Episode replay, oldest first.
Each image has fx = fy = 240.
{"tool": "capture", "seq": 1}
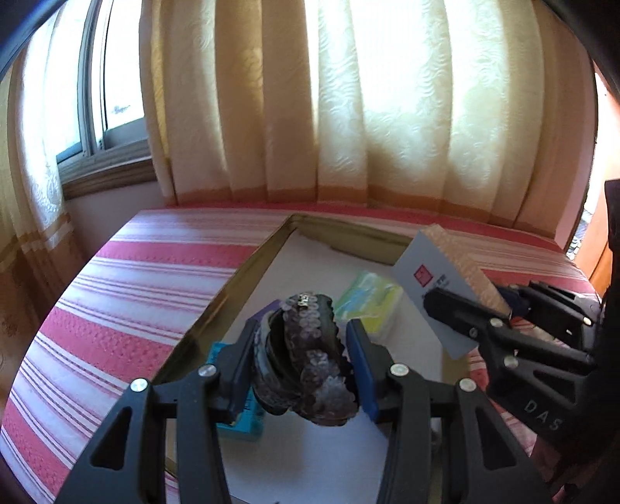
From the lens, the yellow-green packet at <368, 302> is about 201 mm away.
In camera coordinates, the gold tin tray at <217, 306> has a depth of 180 mm.
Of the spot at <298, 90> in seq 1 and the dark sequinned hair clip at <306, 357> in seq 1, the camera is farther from the spot at <298, 90> in seq 1.
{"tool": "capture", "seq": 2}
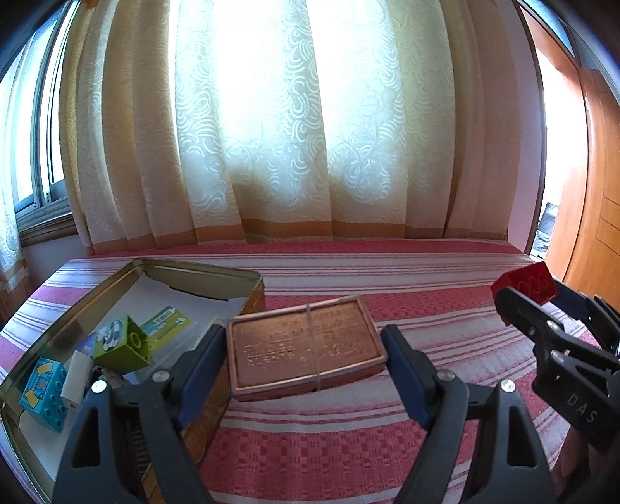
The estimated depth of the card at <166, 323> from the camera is 188 mm.
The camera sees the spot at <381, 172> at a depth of 376 mm.
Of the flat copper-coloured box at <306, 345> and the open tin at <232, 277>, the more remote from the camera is the open tin.
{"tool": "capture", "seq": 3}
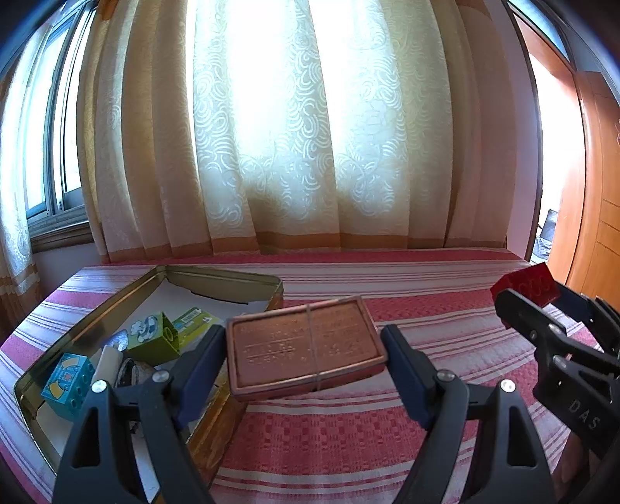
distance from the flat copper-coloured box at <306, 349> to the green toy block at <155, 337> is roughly 128 mm
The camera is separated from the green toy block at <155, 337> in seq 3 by 152 mm.
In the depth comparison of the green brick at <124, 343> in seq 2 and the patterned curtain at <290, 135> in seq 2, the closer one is the green brick.
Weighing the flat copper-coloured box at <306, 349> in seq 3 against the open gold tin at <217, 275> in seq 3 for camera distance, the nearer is the flat copper-coloured box.
